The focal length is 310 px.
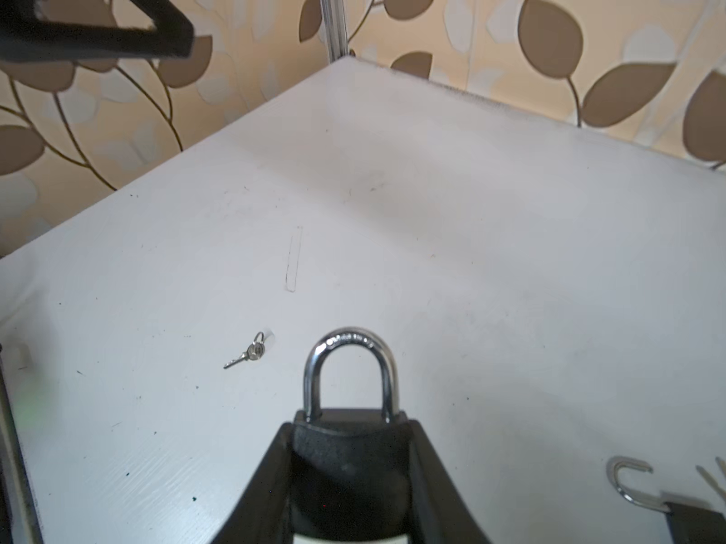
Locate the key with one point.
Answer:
(246, 356)

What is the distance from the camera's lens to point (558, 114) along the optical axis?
1.596 feet

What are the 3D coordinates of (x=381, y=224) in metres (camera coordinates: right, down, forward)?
(0.023, -0.055, 0.374)

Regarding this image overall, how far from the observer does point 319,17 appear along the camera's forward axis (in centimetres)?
64.0

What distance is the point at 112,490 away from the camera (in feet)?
0.784

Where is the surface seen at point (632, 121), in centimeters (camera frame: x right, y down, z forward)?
(37.3, -19.7, 43.4)

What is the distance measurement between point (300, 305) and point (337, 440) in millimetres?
247

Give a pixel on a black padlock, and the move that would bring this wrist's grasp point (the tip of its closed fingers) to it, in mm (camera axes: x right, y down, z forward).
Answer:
(350, 452), offset (1, -5, -16)

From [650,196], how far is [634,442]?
278 millimetres

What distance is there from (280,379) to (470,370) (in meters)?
0.170

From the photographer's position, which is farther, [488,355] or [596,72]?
[596,72]

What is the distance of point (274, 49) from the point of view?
601 millimetres

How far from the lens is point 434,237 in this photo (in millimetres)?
358

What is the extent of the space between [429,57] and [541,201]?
368mm

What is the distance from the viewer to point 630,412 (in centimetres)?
24.7

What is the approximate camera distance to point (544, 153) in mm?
425

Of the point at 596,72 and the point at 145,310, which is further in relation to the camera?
the point at 596,72

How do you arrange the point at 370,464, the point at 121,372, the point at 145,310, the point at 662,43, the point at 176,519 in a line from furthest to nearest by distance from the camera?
1. the point at 662,43
2. the point at 145,310
3. the point at 121,372
4. the point at 176,519
5. the point at 370,464

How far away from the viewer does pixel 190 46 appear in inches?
5.51
